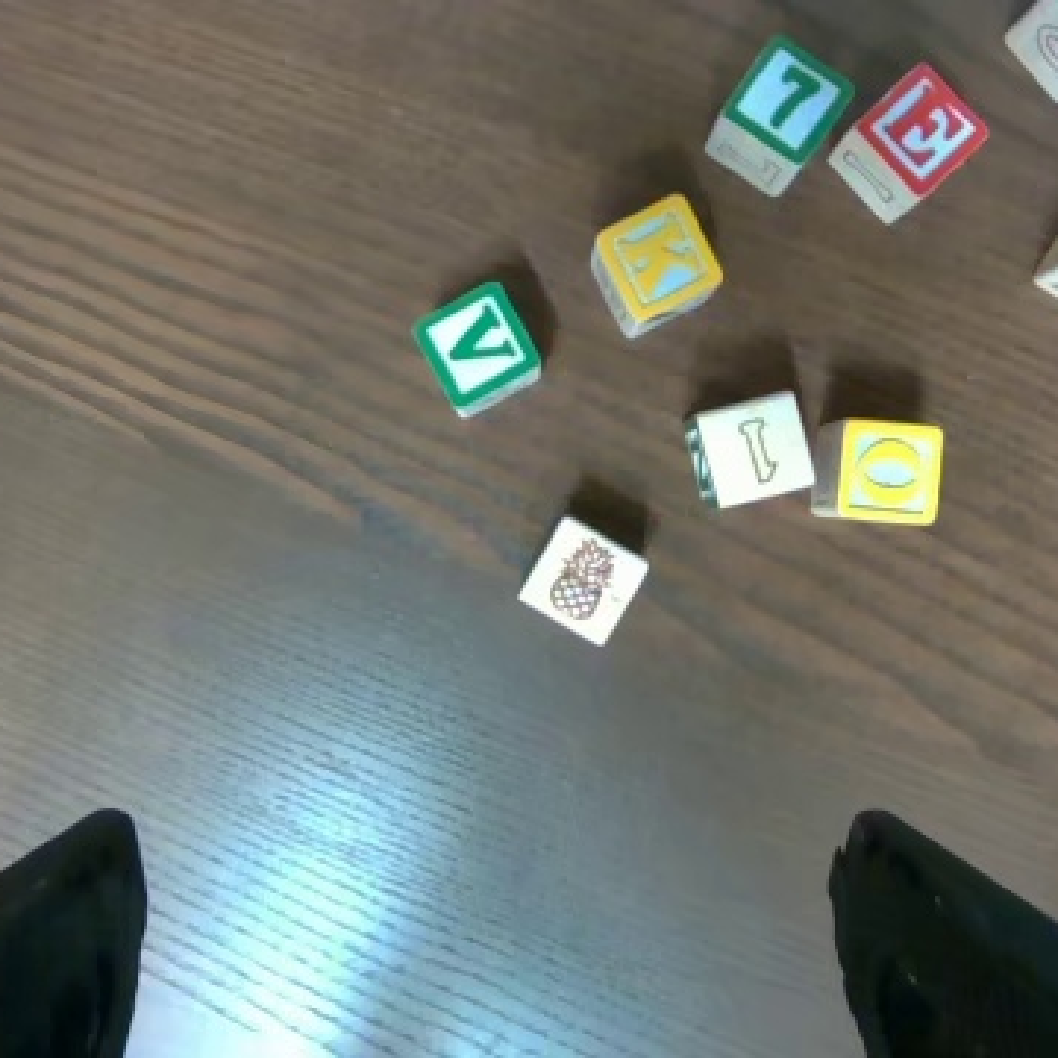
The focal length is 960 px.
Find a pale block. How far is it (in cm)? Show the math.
Location: (586, 574)
Endpoints: (543, 557), (627, 605)
Size in the image = √((627 - 543)² + (605 - 557)²) = 97 px
Actual size ≈ 2.9 cm
Depth = focal length × actual size / size in the image = 960 × 2.9 / 97 = 28.7 cm
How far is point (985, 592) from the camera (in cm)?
31.5
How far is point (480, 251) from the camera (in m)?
0.322
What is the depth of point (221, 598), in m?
0.329
